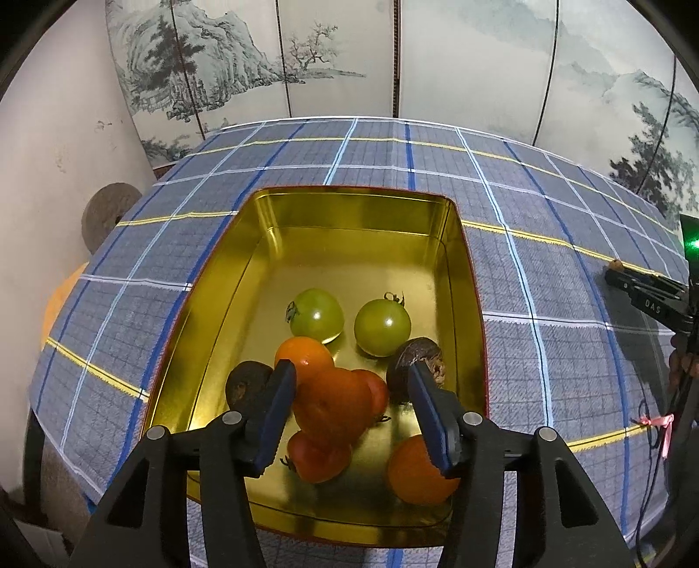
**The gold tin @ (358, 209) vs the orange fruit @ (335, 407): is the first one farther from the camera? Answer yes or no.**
Yes

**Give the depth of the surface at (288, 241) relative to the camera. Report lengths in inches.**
9.5 in

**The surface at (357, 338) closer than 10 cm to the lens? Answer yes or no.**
No

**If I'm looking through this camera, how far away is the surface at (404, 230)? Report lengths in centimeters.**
23.8 cm

